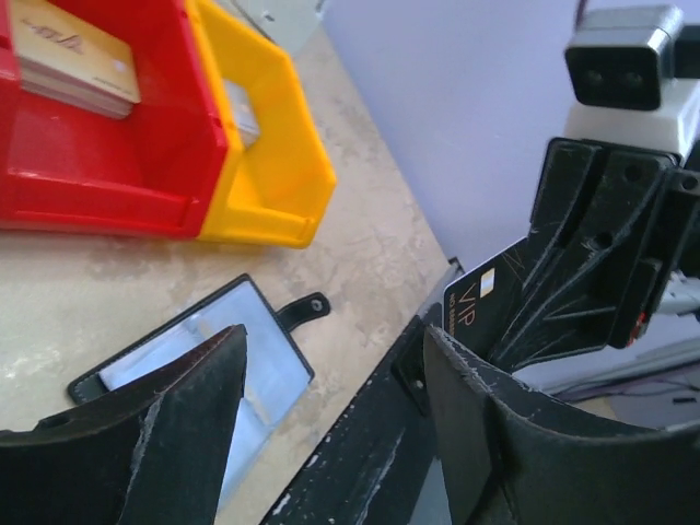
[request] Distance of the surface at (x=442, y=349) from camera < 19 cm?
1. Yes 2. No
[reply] 1. Yes
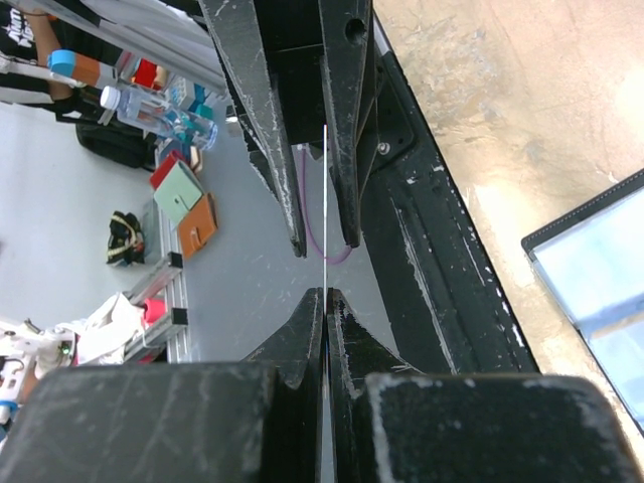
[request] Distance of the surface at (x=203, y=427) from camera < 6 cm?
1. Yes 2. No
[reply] 1. Yes
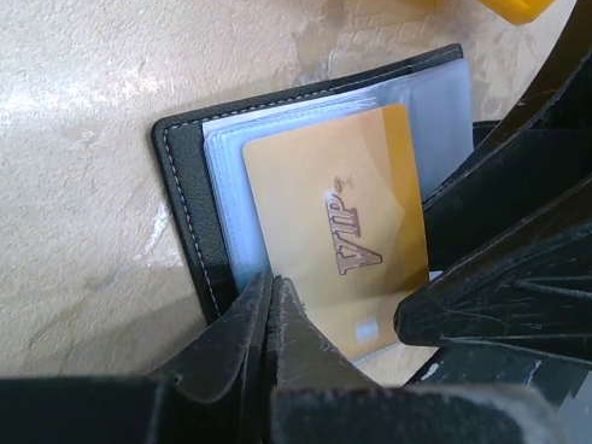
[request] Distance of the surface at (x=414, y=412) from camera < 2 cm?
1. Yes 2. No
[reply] 2. No
